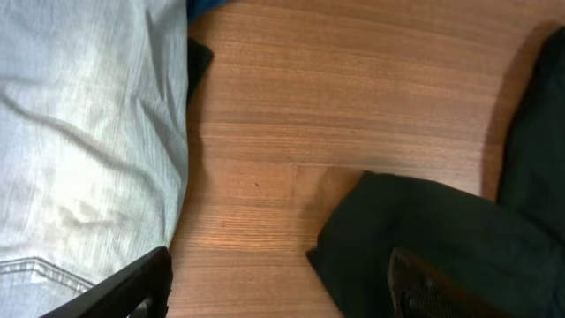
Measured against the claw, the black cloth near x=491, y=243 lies right.
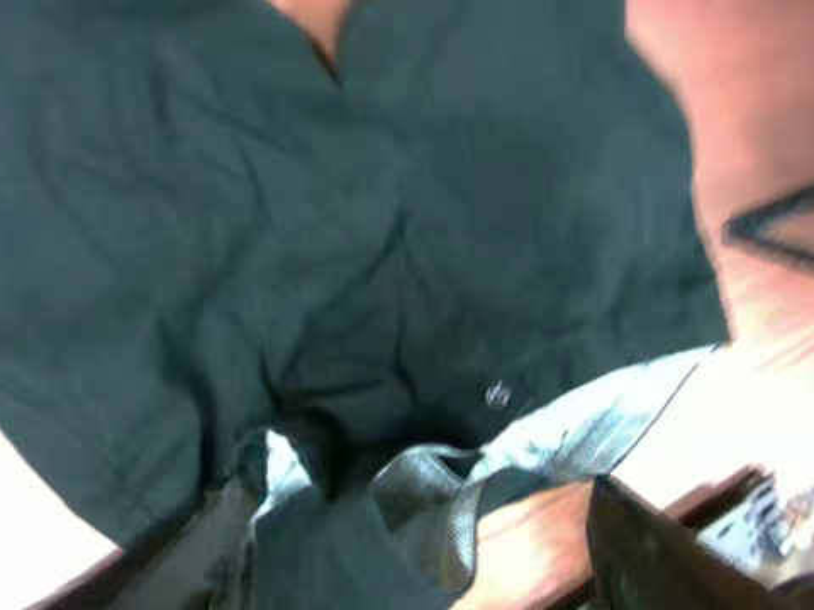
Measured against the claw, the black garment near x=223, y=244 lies left.
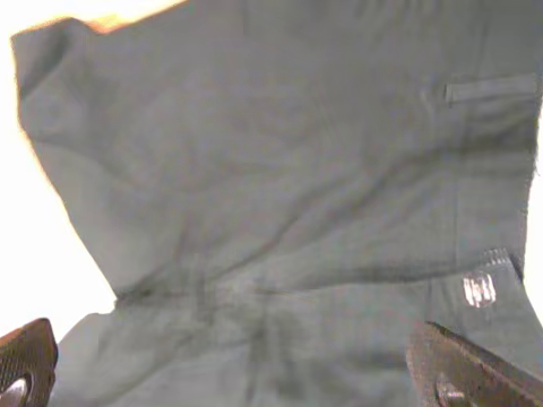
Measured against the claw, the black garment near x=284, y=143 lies right.
